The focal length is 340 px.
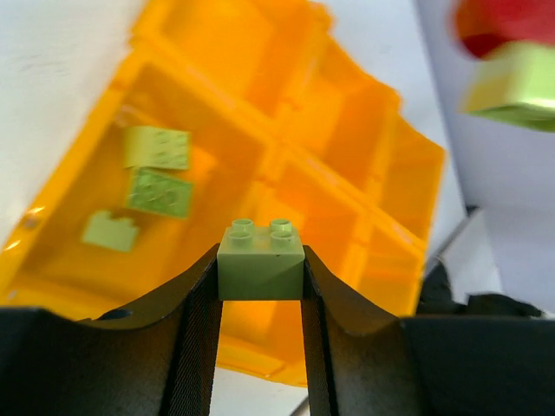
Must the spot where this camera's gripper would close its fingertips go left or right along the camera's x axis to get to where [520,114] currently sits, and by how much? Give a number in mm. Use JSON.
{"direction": "right", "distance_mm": 75}

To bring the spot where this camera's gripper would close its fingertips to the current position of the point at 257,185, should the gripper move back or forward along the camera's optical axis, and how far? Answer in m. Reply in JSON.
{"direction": "forward", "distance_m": 0.101}

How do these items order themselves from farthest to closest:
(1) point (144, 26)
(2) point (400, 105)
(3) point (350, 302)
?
1. (2) point (400, 105)
2. (1) point (144, 26)
3. (3) point (350, 302)

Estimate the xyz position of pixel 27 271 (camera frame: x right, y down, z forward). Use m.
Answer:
(-0.156, 0.039, 0.211)

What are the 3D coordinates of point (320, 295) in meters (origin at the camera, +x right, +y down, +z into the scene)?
(0.012, 0.023, 0.090)

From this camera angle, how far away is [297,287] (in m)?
0.128

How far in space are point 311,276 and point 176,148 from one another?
0.201m

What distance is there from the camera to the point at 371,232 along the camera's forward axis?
355mm

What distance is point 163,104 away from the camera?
0.248 meters

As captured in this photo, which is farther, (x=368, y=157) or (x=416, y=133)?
(x=416, y=133)

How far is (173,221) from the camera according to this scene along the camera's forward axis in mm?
286

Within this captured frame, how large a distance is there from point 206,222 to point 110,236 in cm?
7.1

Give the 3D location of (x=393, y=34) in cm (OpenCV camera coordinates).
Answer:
(17.7, -26.7, 51.0)

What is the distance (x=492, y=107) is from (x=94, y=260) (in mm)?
257

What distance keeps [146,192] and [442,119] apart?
0.550 metres

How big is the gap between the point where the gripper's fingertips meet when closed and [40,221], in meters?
0.115

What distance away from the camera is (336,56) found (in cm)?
37.2

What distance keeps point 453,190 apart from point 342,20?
14.21 inches

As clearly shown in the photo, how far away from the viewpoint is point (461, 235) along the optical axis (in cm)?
61.1

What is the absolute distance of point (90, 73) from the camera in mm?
255

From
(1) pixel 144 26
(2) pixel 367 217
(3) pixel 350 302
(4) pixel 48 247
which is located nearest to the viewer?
(3) pixel 350 302

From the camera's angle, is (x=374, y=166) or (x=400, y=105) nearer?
(x=374, y=166)

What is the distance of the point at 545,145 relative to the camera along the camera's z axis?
21.16 inches

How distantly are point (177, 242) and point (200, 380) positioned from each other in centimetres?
20.1

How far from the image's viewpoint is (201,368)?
9.8 centimetres

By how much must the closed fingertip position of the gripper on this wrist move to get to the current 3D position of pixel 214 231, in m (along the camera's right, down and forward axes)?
(-0.040, -0.001, 0.106)

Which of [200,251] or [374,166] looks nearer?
[200,251]
